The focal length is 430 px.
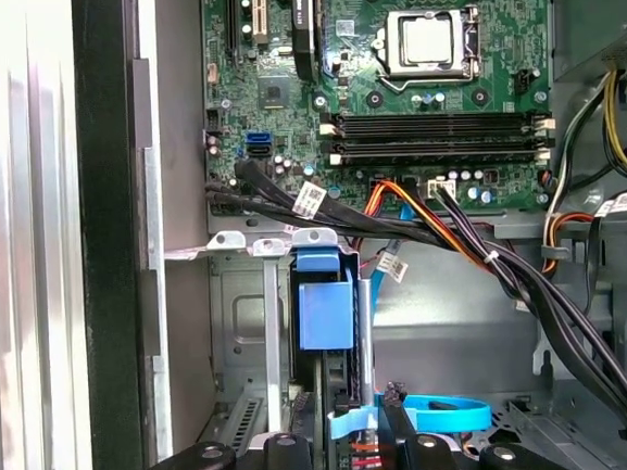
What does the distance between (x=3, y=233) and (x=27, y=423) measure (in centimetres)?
14.8

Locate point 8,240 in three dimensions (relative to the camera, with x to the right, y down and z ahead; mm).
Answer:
(-233, 4, 330)

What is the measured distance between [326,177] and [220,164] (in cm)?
7.6

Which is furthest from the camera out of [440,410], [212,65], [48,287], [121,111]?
[48,287]

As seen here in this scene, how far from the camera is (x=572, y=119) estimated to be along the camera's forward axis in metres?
0.31

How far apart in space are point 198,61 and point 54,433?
302 millimetres

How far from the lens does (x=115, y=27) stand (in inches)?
5.96

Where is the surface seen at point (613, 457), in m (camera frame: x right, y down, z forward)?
(0.176, 0.130, 0.242)

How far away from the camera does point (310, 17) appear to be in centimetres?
24.0

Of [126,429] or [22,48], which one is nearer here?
[126,429]

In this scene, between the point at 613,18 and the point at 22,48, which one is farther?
the point at 22,48

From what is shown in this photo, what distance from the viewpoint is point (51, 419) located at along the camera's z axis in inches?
13.05

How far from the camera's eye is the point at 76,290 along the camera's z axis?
0.33 m

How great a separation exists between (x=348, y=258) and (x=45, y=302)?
0.27 meters

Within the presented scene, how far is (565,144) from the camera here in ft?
0.99

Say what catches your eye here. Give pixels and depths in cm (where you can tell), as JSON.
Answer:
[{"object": "blue ribbon", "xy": [438, 415], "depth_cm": 16.6}, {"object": "cage", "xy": [260, 338]}, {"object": "disk", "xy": [326, 315], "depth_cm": 16.8}]

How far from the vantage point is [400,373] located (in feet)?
1.07

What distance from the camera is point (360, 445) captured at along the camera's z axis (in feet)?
0.55
